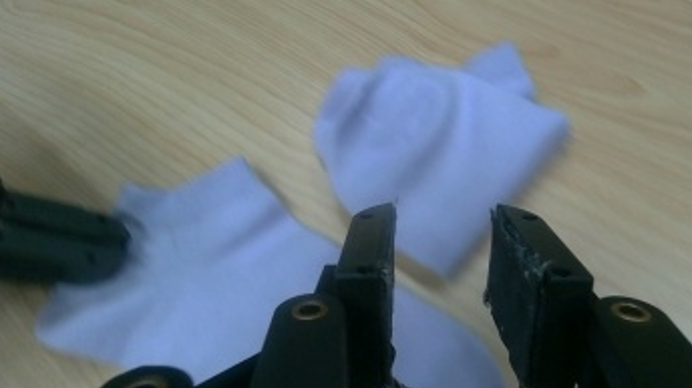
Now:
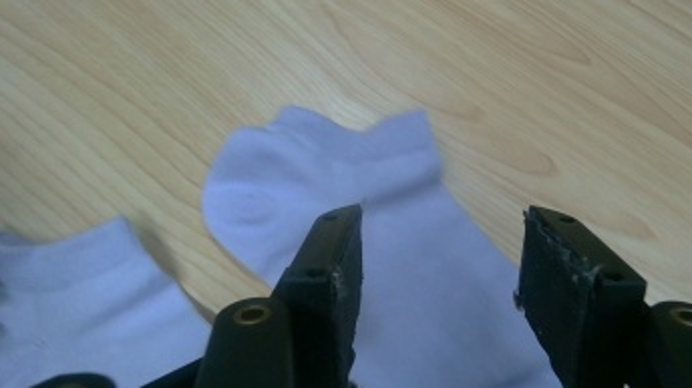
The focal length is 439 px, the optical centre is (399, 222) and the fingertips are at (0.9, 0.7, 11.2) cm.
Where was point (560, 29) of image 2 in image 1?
out of view
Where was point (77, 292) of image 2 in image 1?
[207, 226]
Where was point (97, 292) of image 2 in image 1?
[224, 225]
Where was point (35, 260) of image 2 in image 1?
[170, 203]
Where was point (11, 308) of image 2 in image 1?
[152, 243]
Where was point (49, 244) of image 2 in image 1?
[181, 187]
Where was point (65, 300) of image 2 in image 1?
[197, 233]
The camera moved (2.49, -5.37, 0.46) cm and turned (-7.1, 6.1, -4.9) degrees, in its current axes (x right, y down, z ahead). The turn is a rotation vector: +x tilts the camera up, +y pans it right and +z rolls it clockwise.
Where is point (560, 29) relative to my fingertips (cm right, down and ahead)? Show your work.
Same point in image 1: out of view, so can't triangulate
Depth: about 22.4 cm
Right of the camera: about 8.3 cm
Down from the camera: about -10.0 cm
From the fingertips = (right, down, depth) - fingertips = (8.3, -10.0, 22.4) - (0.9, 0.7, 11.2) = (7.4, -10.7, 11.2) cm
Between the fingers? no
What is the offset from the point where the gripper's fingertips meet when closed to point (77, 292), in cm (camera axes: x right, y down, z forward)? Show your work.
Same point in image 1: (207, 226)
Lens distortion: small
Corrected for the turn = (207, 226) rotated by (7.1, -6.1, 4.9) degrees = (149, 150)
Parallax in y = 150 - 292 = -142 px
Pixels from centre = 150 - 222 = -72 px
Depth = (focal length * move down - pixels from centre * move ahead) / parallax = (439 * (-5.37) - (-72) * 0.46) / (-142) = (-2357.43 - (-33.12)) / (-142) = -2324.31 / (-142) = 16.4 cm
Right of the camera: about -12.2 cm
Down from the camera: about 2.6 cm
From the fingertips = (right, down, depth) - fingertips = (-12.2, 2.6, 16.4) - (0.9, 0.7, 11.2) = (-13.1, 1.9, 5.2) cm
Between the fingers? no
